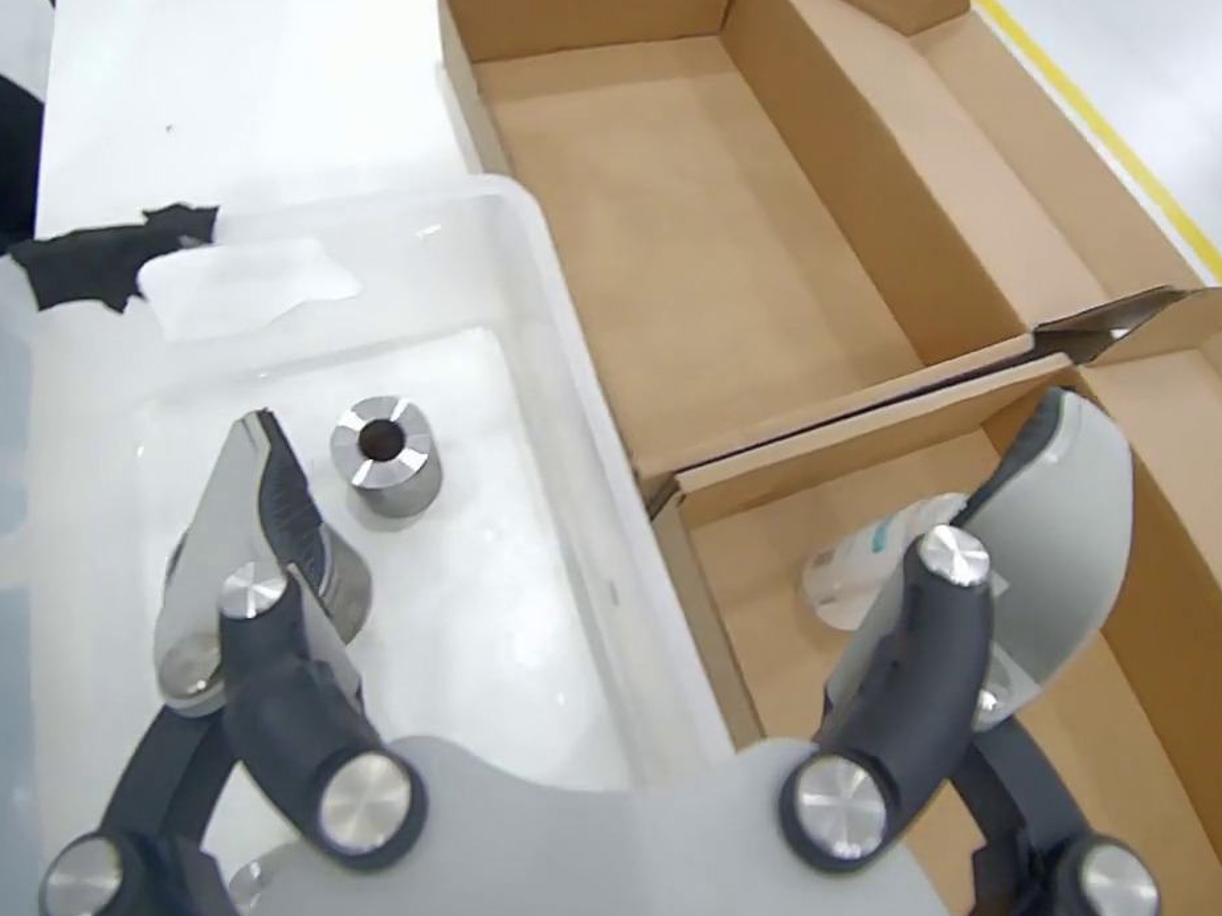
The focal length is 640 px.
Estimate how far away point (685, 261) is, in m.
0.37
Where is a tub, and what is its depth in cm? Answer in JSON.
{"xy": [585, 385], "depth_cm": 21.7}
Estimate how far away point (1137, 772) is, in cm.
27.6
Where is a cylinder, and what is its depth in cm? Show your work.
Pixel: (385, 462)
Edge pixels: (344, 480), (434, 435)
Size in pixels = √((434 - 344)² + (480 - 435)²) = 101 px
Physical size ≈ 3.6 cm
Depth = focal length × physical size / size in pixels = 640 × 3.6 / 101 = 22.8 cm
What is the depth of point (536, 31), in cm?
41.1
